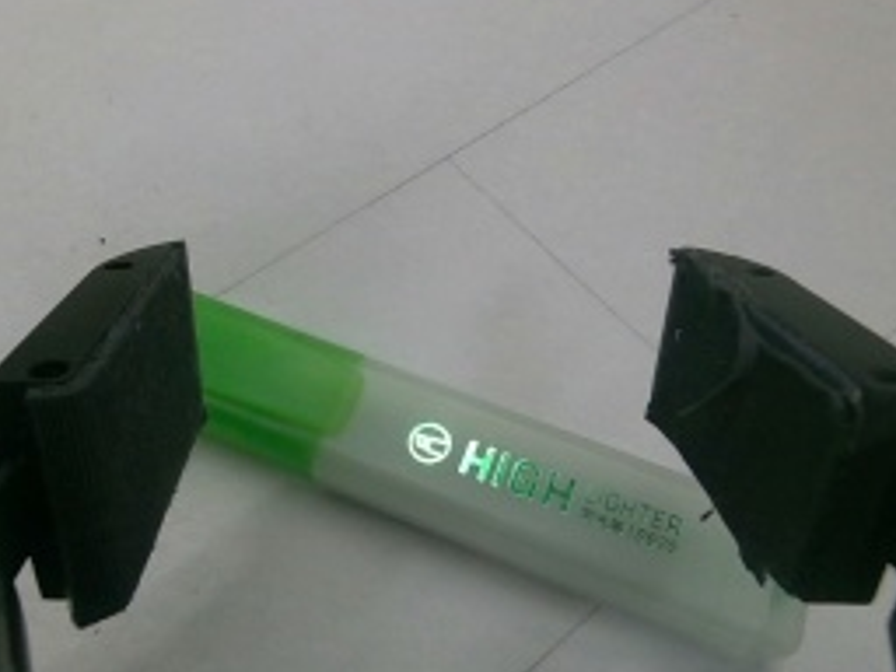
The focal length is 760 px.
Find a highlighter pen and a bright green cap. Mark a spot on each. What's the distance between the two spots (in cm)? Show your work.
Highlighter pen: pixel (523, 491), depth ≈ 12.3 cm
Bright green cap: pixel (281, 379), depth ≈ 13.3 cm
Difference in the image plane ≈ 4.4 cm
Depth difference = 13.3 − 12.3 = 1.0 cm
Straight-line distance = √(difference in the image plane² + depth difference²) = √(4.4² + 1.0²) = 4.5 cm
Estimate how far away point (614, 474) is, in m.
0.124
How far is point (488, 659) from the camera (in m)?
0.125
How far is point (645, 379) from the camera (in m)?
0.150
